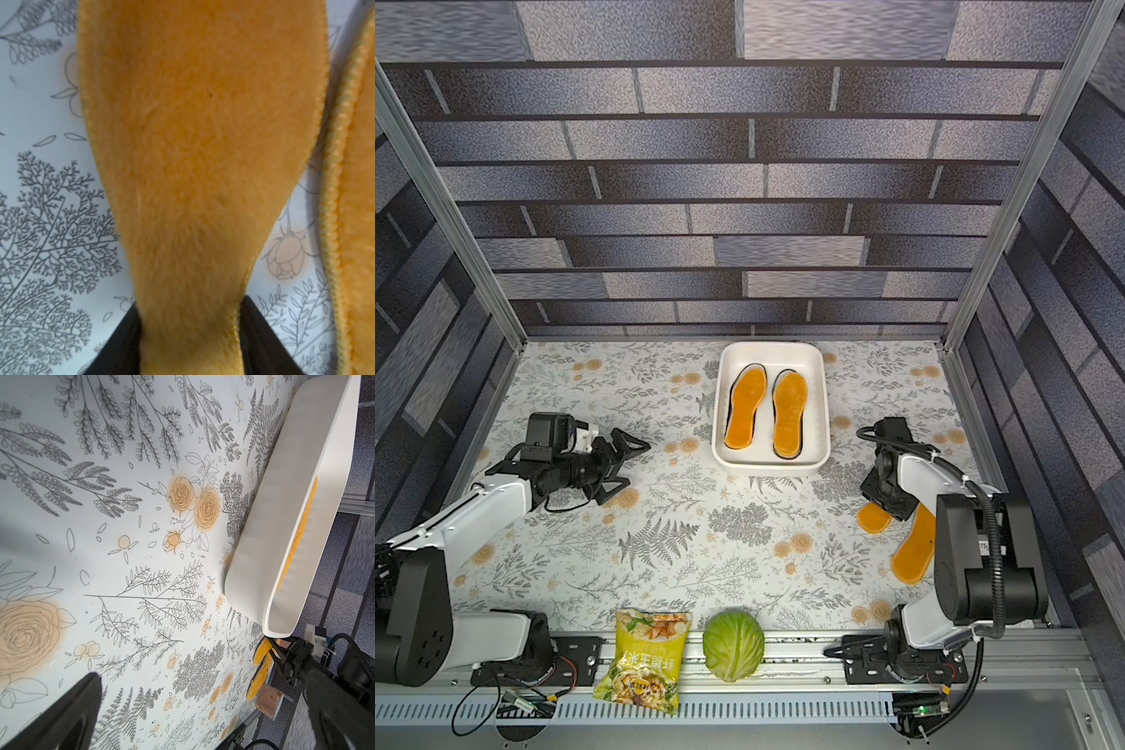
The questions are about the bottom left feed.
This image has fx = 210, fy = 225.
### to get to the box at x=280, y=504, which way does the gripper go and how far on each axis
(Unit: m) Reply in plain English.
For the jaws to reach the box at x=280, y=504, they need to travel 0.094 metres right, 0.032 metres up and 0.186 metres forward.

